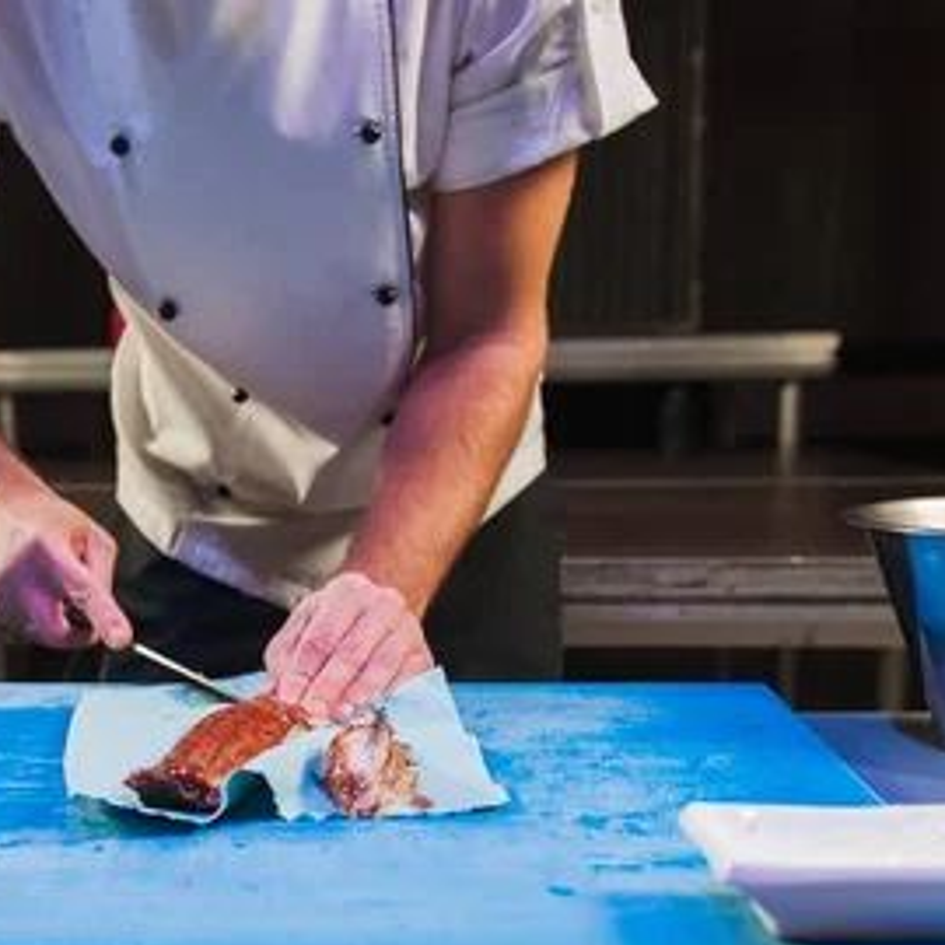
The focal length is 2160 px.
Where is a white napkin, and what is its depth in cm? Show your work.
Pixel: (288, 764)
Opposite edges: (68, 743), (481, 757)
Size in pixels = √((481 − 68)² + (757 − 743)²) = 413 px
True size ≈ 18.8 cm
Distance from the camera = focal length × true size ÷ size in pixels = 2160 × 18.8 ÷ 413 = 98.3 cm
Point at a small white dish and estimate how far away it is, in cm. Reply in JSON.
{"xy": [876, 869], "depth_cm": 74.1}
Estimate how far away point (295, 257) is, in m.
1.247
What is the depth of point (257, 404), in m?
1.366
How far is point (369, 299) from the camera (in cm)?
126.5
